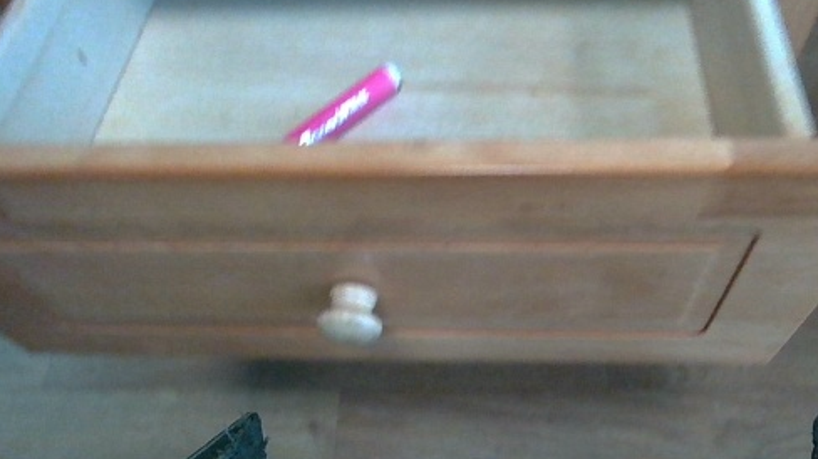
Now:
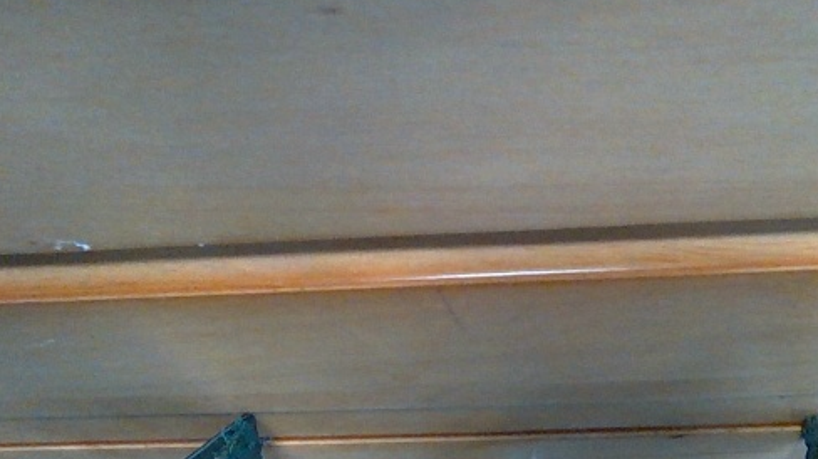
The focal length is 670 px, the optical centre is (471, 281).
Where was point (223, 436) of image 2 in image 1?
on the gripper
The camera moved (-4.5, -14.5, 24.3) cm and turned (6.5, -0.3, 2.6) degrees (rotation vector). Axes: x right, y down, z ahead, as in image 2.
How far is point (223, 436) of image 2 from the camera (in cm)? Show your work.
Match in image 1: it moves with the camera, so can't triangulate
Estimated depth ~ 8.8 cm
